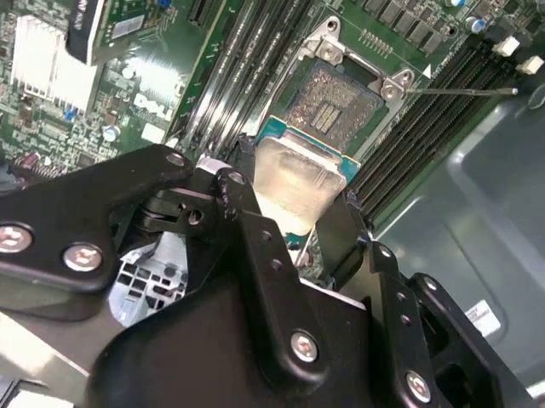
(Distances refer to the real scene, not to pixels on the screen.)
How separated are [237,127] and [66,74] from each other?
10.6 centimetres

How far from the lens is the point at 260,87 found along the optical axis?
8.23 inches

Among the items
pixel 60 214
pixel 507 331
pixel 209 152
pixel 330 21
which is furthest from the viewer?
pixel 209 152

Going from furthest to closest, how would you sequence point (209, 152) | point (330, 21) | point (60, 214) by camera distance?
point (209, 152) > point (330, 21) > point (60, 214)

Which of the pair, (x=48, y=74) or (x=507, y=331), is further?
(x=48, y=74)

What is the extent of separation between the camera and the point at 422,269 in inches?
8.50

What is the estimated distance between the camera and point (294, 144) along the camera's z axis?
0.138 metres

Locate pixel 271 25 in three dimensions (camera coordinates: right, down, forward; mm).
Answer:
(0, -100, 189)

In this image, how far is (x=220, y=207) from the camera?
0.339ft

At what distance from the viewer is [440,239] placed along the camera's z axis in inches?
8.43

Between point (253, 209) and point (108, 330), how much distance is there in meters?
0.051

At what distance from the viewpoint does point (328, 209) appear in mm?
154

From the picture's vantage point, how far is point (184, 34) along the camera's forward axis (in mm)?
194

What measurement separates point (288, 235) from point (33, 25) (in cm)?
18.2

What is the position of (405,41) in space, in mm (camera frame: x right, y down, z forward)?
(78, -94, 194)

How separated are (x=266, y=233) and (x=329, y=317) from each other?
0.085 ft

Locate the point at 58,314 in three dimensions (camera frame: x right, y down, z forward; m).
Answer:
(-0.037, 0.019, 0.058)

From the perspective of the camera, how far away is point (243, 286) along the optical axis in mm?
75

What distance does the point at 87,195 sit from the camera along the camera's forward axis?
7.4 centimetres

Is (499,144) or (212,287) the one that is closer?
(212,287)

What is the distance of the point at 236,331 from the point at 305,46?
17.2 centimetres

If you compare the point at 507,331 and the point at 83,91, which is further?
the point at 83,91

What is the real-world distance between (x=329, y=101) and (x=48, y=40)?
16.7cm
